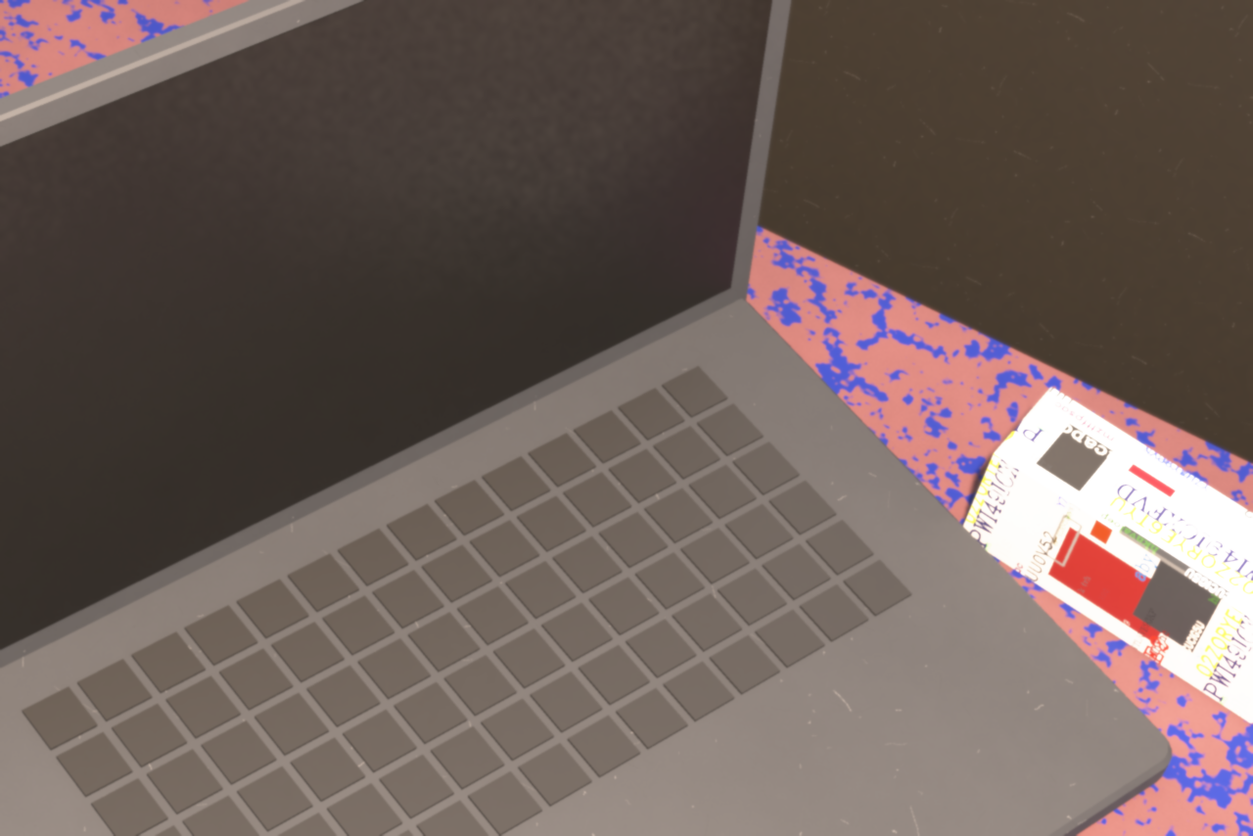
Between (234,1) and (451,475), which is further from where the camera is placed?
(234,1)

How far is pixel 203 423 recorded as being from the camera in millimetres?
902

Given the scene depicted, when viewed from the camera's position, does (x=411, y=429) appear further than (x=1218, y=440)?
No

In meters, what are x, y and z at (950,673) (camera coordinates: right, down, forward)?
(0.103, 0.081, 0.969)

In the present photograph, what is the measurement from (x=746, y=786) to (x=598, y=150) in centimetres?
20.2

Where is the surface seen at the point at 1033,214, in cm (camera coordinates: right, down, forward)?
(18.6, -9.3, 139.4)

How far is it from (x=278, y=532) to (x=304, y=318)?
3.42 inches

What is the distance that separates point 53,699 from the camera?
0.905 metres

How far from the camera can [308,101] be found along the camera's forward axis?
84.7 centimetres

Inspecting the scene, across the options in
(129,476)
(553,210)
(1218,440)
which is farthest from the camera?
(1218,440)

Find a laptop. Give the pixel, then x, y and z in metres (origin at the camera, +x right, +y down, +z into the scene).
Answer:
(474, 461), at (-0.049, 0.014, 0.991)

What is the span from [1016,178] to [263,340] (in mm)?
570

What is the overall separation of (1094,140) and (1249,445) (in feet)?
0.588

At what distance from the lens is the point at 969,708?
3.155 feet

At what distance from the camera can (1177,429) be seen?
106.9 cm

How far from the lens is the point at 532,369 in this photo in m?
0.998

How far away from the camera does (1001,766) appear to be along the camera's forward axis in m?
0.949

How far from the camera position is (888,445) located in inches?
40.98
